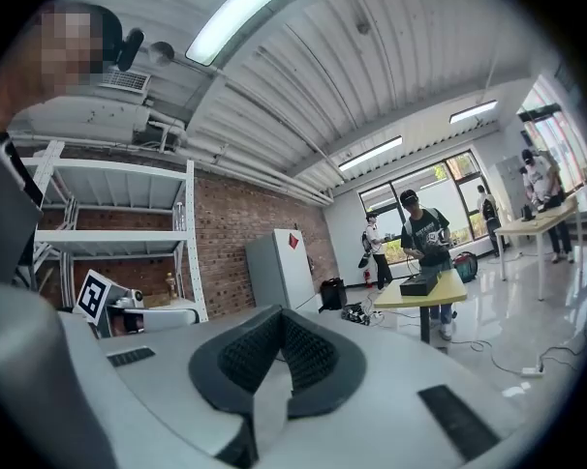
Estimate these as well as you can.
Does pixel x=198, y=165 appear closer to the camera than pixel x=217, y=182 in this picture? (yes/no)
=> Yes.
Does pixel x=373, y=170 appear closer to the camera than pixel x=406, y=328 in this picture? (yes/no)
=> No.
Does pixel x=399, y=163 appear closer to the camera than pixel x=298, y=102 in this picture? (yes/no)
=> No.
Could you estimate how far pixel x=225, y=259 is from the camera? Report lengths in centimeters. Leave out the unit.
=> 153
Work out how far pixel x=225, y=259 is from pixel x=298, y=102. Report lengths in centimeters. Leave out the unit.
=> 203
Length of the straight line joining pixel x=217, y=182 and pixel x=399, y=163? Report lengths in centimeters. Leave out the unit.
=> 391
